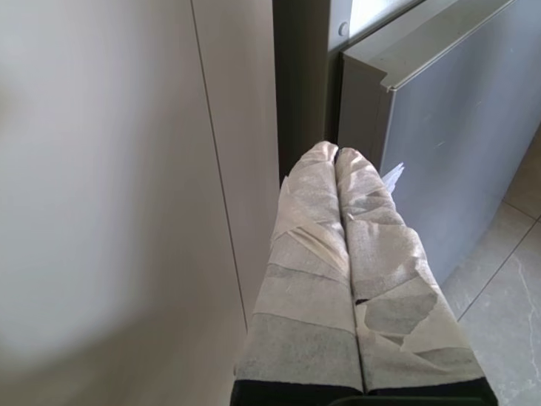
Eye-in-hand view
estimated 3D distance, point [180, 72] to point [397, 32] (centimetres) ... 19.5
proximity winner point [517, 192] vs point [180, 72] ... point [180, 72]
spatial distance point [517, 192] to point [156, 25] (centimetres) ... 131.6
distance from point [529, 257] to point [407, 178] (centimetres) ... 90.9
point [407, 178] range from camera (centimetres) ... 48.3
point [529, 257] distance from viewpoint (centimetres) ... 120.8
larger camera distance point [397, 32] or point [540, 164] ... point [540, 164]
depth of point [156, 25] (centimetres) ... 27.7
